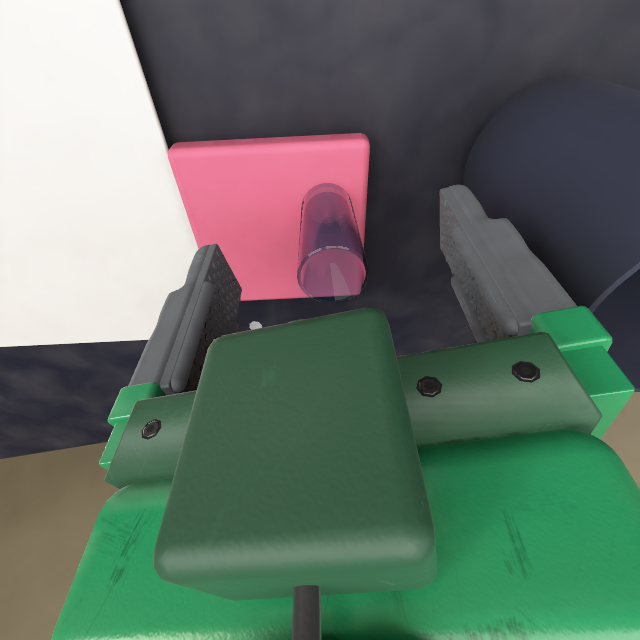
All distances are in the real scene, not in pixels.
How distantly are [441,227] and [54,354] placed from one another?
317 millimetres

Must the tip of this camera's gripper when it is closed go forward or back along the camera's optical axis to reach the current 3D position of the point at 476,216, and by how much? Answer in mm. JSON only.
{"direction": "back", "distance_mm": 37}

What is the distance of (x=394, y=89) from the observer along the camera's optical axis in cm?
16.4

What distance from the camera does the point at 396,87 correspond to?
164 mm

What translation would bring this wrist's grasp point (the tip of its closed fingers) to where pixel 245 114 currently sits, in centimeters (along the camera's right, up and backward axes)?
(-4.1, 6.7, -1.5)

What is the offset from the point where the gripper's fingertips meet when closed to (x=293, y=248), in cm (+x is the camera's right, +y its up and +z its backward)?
(-2.0, 0.9, -5.3)

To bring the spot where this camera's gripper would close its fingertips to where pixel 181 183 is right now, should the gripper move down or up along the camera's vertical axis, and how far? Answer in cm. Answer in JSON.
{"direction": "up", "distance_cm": 3.6}

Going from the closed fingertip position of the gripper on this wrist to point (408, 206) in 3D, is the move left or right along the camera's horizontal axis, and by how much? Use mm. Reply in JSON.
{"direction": "right", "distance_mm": 48}

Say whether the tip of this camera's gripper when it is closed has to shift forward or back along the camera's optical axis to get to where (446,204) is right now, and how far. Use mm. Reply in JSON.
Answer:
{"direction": "back", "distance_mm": 24}

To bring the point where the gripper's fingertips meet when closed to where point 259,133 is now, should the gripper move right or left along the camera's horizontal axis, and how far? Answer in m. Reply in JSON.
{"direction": "left", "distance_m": 0.035}

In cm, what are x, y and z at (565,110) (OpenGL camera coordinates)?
(9.7, 8.3, -13.8)

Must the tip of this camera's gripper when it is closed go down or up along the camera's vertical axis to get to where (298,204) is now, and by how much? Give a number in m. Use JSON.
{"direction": "up", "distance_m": 0.029}

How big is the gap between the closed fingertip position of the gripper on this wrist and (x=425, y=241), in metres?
0.096

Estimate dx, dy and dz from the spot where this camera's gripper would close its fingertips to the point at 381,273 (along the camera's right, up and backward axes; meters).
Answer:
(0.038, -0.001, -0.087)

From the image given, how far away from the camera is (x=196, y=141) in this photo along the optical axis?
175 millimetres

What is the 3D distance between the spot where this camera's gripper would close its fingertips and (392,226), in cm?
7.7

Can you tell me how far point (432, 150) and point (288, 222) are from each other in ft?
0.281

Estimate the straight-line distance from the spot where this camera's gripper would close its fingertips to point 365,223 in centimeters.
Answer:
6.9

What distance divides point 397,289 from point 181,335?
0.174 m

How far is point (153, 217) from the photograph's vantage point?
19.7 centimetres
